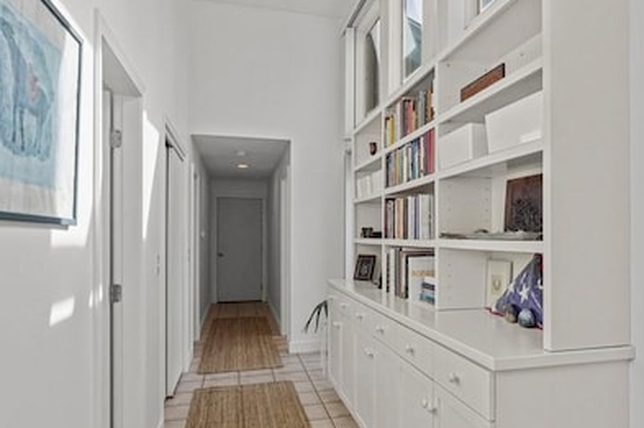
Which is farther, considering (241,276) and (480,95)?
(241,276)

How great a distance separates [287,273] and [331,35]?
2.56 metres

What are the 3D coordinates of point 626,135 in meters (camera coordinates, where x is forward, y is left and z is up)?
(1.53, -0.98, 0.25)

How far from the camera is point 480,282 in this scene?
2325mm

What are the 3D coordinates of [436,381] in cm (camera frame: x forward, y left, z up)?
(179, -42, -61)

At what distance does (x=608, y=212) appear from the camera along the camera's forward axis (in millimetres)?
1515

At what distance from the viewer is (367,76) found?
16.2 ft

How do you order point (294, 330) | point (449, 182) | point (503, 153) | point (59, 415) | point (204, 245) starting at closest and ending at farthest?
point (59, 415), point (503, 153), point (449, 182), point (294, 330), point (204, 245)

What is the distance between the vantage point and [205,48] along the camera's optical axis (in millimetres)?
5170

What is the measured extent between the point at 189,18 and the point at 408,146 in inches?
120

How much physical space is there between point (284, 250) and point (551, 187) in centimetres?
453

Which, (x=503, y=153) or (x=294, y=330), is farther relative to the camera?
(x=294, y=330)

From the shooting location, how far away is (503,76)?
2.03 meters

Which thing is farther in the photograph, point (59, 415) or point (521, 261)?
point (521, 261)

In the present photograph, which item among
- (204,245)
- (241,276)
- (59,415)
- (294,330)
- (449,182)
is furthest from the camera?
(241,276)

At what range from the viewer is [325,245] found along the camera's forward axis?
17.4 feet

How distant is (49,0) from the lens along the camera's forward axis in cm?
134

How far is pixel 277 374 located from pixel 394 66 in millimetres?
2720

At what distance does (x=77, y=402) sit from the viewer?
1.60 m

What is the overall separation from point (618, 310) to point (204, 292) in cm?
647

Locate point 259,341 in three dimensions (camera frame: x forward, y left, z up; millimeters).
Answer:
(5672, 659, -1416)

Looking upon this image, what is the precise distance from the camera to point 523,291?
1.89 metres

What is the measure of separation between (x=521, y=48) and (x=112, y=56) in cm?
158
